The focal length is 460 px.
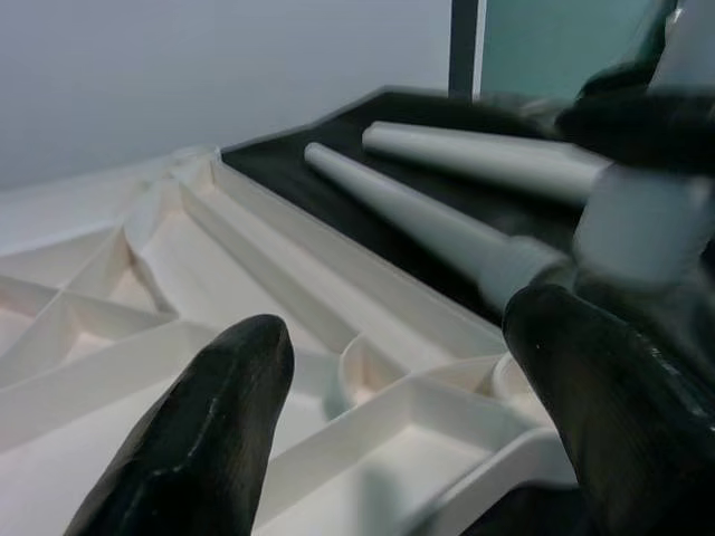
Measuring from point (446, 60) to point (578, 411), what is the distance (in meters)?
0.937

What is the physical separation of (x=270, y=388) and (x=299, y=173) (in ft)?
1.608

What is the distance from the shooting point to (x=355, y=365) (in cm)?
24.7

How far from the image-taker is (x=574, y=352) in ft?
0.253

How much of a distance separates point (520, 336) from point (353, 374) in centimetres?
15.7

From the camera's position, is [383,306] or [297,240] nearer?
[383,306]

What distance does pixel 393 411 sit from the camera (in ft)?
0.656

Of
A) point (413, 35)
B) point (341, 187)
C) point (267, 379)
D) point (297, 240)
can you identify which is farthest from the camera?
point (413, 35)

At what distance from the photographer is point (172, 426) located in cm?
6.1

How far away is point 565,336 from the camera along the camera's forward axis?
0.265 feet

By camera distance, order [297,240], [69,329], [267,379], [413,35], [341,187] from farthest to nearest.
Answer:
1. [413,35]
2. [341,187]
3. [297,240]
4. [69,329]
5. [267,379]

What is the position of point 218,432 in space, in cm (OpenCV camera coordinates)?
(-2.0, 2.3, 6.2)

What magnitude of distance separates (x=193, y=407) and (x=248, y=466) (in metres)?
0.016

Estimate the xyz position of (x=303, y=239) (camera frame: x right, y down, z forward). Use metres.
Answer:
(-0.048, -0.021, 0.361)

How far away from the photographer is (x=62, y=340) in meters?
0.274

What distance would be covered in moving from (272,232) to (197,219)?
92mm

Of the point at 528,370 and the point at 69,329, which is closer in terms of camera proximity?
the point at 528,370

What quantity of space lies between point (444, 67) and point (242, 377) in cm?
94.2

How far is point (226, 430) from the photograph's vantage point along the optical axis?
6.4 cm

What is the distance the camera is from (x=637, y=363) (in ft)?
0.216

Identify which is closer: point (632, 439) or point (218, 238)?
point (632, 439)

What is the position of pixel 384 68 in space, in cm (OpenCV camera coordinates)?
(3.9, -36.4, 83.6)

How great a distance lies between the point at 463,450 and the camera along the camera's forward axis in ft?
0.601
